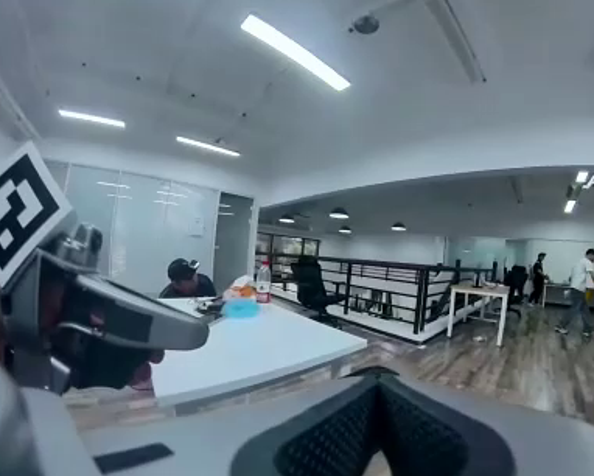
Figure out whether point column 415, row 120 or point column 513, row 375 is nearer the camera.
point column 513, row 375
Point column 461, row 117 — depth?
2.43 m
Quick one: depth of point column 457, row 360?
1.95 m
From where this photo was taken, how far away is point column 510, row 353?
1.86 m
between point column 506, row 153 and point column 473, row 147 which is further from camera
point column 473, row 147
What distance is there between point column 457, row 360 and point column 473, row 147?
2.61 m
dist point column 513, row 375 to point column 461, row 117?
3.20 m
